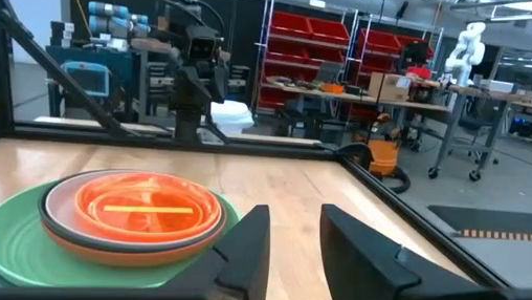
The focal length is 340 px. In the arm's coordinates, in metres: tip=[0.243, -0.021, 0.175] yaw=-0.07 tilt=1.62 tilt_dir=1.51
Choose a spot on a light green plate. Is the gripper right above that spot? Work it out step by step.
Light green plate: at (22, 253)
Spot straight below the gripper: below the image
Offset right in the image ≈ -0.215 m
Offset up in the image ≈ 0.174 m
Image right, in the arm's axes = (cos(yaw), sin(yaw)) = (cos(-0.07), sin(-0.07)) = (0.998, -0.070)
Image up, in the arm's axes = (-sin(yaw), cos(yaw)) = (0.070, 0.998)
Move = offset right * image right + offset up * image up = -0.215 * (0.998, -0.070) + 0.174 * (0.070, 0.998) = (-0.202, 0.189) m
New position = tip + move = (0.243, -0.021) + (-0.202, 0.189) = (0.041, 0.168) m
Distance to move = sqrt((-0.202)^2 + 0.189^2) = 0.277 m
Lined up (within 0.02 m)? 0.277 >= 0.02, so no
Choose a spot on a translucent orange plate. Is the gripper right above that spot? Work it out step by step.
Translucent orange plate: at (140, 206)
Spot straight below the gripper: below the image
Offset right in the image ≈ -0.131 m
Offset up in the image ≈ 0.258 m
Image right, in the arm's axes = (cos(yaw), sin(yaw)) = (cos(-0.07), sin(-0.07)) = (0.998, -0.070)
Image up, in the arm's axes = (-sin(yaw), cos(yaw)) = (0.070, 0.998)
Move = offset right * image right + offset up * image up = -0.131 * (0.998, -0.070) + 0.258 * (0.070, 0.998) = (-0.113, 0.267) m
New position = tip + move = (0.243, -0.021) + (-0.113, 0.267) = (0.130, 0.246) m
Distance to move = sqrt((-0.113)^2 + 0.267^2) = 0.290 m
Lined up (within 0.02 m)? 0.290 >= 0.02, so no
